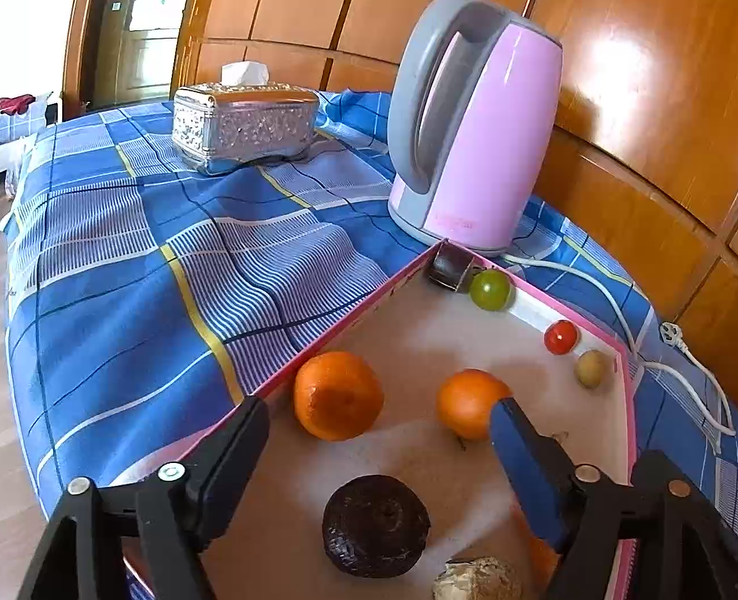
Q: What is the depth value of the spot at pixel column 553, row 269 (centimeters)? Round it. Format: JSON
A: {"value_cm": 38}
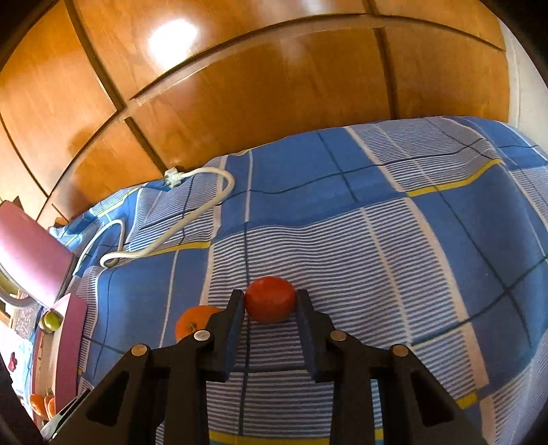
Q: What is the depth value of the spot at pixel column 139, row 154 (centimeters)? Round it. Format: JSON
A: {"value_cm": 29}
